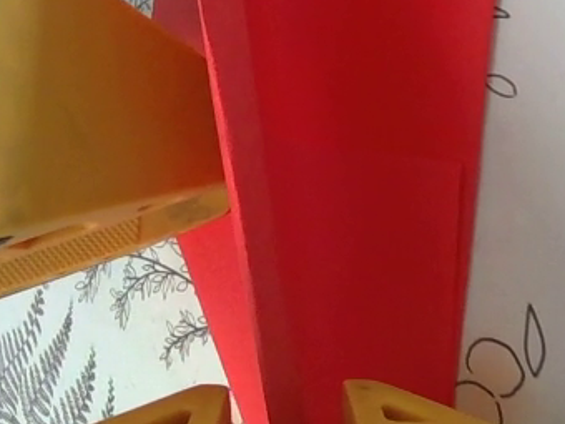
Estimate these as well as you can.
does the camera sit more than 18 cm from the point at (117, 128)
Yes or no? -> No.
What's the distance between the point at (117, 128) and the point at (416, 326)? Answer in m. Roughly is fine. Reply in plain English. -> Measured in 3D, the distance from the point at (117, 128) to the point at (416, 326) is 0.05 m.
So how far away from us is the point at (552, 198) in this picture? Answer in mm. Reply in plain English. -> The range from the camera to the point at (552, 198) is 88 mm.
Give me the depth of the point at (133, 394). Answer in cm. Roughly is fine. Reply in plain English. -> The distance between the lens and the point at (133, 394) is 17 cm.
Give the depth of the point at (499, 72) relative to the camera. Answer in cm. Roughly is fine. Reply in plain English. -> The camera is separated from the point at (499, 72) by 9 cm.
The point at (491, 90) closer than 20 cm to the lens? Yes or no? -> Yes.
